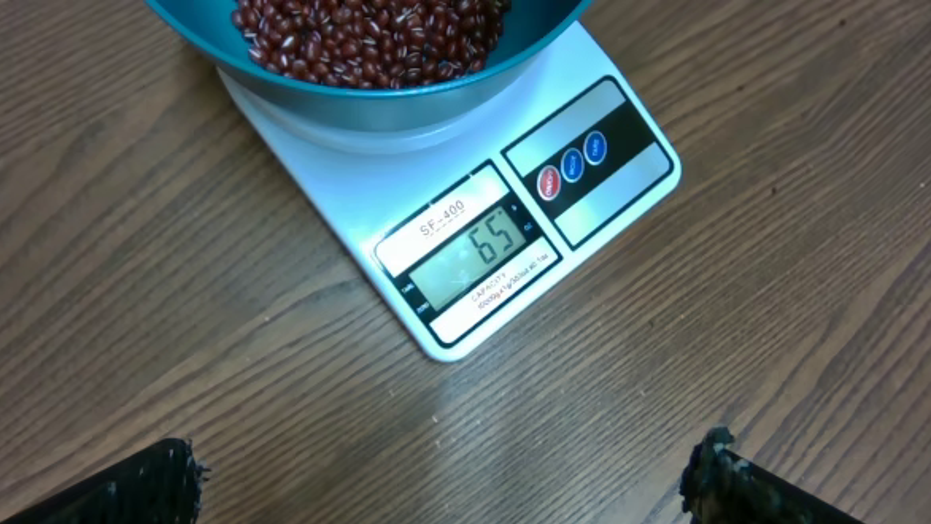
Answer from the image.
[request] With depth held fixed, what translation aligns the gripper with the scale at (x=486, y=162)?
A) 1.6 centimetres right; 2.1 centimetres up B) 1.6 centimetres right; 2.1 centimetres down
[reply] A) 1.6 centimetres right; 2.1 centimetres up
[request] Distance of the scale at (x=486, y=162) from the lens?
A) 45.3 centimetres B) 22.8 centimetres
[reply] B) 22.8 centimetres
